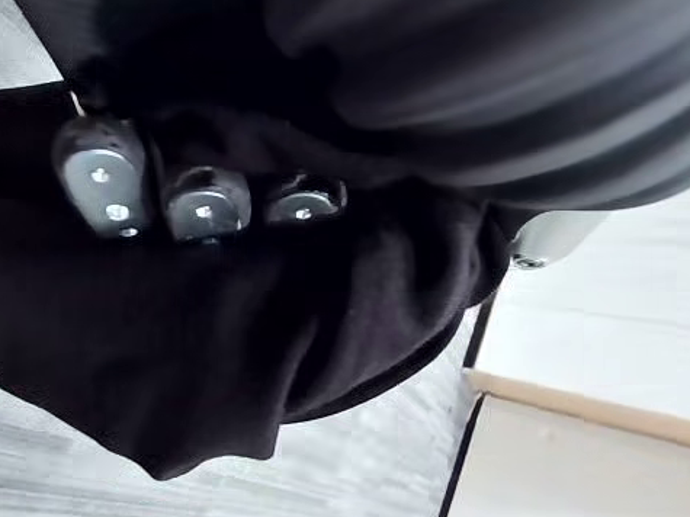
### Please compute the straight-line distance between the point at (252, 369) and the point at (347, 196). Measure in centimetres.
3.7 cm

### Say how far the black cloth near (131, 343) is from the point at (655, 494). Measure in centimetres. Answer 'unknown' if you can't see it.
262.3 cm

